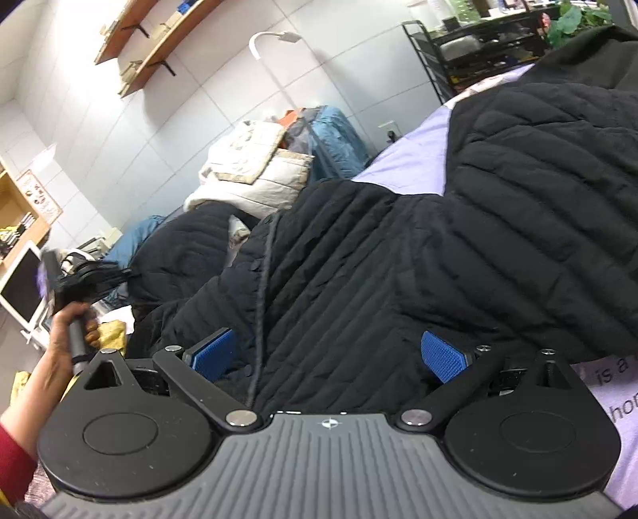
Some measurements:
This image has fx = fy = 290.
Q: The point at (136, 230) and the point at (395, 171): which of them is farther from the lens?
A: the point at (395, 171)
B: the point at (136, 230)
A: B
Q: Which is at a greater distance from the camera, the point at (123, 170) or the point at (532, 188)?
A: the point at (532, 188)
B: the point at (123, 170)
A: B
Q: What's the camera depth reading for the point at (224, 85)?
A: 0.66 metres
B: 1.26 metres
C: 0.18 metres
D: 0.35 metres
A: B
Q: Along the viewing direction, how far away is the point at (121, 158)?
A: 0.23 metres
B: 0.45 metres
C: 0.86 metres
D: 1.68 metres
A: D
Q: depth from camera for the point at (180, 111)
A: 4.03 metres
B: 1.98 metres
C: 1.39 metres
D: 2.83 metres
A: C
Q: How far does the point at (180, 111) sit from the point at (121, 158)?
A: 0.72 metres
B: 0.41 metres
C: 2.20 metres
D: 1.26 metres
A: A
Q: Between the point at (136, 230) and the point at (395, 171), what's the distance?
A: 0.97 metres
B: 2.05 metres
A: B
